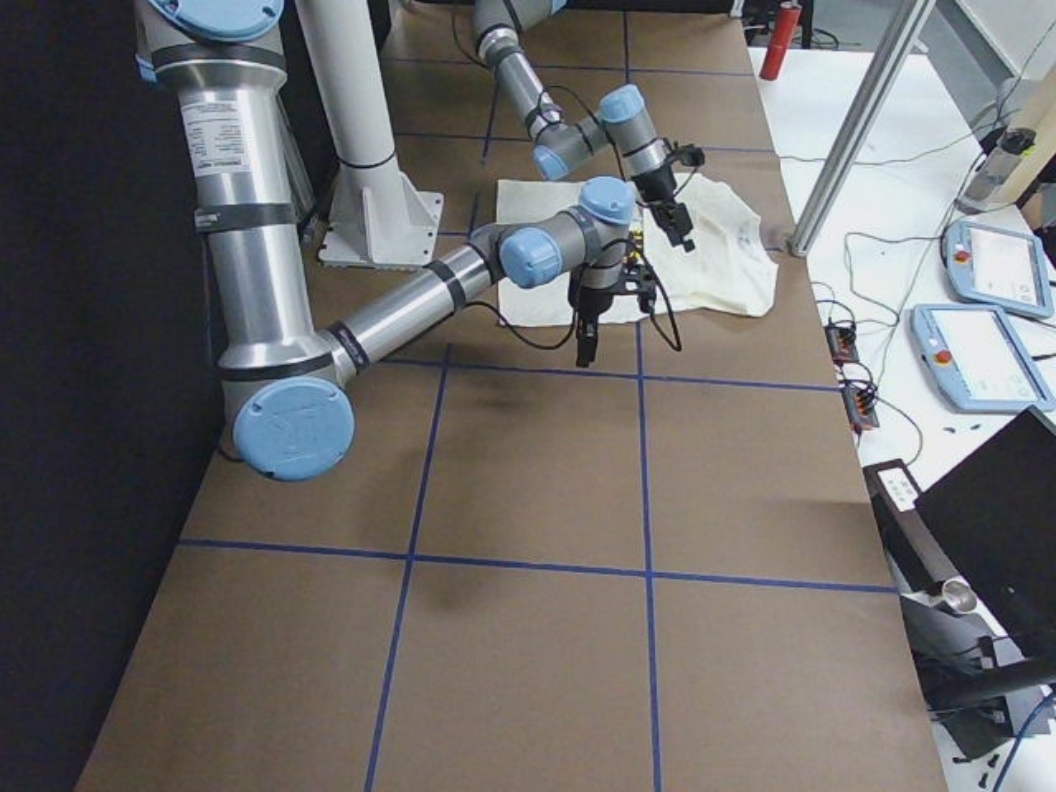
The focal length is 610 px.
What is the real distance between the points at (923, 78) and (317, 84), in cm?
205.5
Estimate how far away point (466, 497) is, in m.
1.084
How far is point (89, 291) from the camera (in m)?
0.850
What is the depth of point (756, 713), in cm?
88.7
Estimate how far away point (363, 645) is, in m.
0.941
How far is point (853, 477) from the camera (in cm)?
111.2
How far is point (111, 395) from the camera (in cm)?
91.4
